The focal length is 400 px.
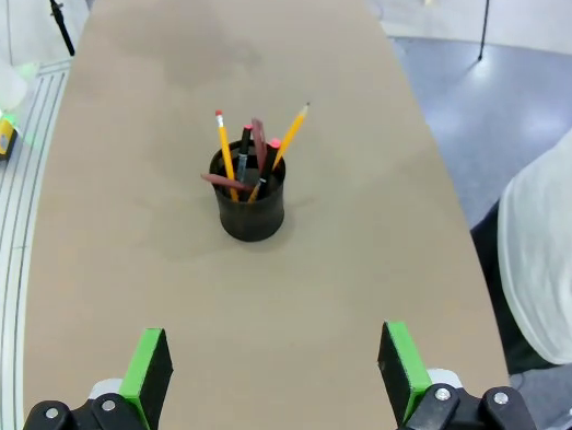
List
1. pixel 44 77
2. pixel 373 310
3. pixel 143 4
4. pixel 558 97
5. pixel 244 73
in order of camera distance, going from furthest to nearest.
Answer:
pixel 558 97, pixel 44 77, pixel 143 4, pixel 244 73, pixel 373 310

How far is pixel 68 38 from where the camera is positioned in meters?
1.017

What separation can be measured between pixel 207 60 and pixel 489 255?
616 mm

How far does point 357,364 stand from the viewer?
0.423m

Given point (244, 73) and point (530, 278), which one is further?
point (244, 73)

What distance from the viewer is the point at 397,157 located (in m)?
0.558

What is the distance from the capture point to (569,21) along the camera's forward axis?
2.524 metres

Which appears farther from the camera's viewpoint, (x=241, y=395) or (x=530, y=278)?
(x=530, y=278)

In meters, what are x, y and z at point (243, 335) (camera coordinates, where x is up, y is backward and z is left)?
(-0.136, -0.435, 0.048)

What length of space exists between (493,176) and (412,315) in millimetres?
1555

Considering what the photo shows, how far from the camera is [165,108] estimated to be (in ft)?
1.942

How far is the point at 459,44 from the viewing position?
7.192 ft

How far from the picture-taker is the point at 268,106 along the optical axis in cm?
59.5

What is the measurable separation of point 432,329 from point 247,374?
0.223 m

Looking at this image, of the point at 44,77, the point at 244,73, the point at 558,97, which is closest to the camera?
the point at 244,73

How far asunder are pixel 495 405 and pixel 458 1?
312.0cm

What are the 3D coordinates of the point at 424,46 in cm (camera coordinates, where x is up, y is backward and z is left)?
(101.3, -215.4, -84.4)

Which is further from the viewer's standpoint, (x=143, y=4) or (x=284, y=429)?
(x=143, y=4)

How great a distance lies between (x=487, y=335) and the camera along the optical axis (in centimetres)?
43.7

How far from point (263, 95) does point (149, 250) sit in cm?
29.7

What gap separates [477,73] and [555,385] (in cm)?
172.5

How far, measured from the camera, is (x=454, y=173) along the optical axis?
1.719 metres

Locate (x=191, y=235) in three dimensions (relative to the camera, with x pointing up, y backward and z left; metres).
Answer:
(-0.026, -0.491, 0.118)
